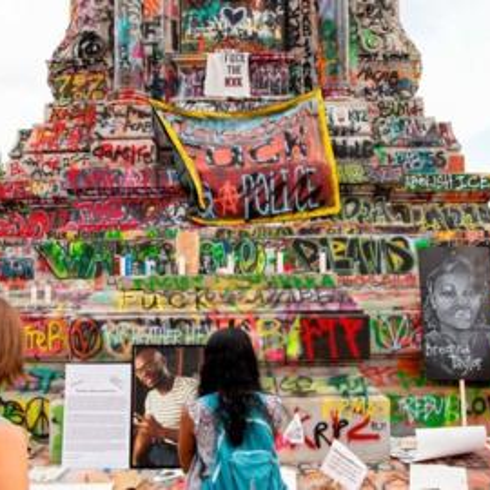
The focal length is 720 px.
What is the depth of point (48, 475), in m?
7.40
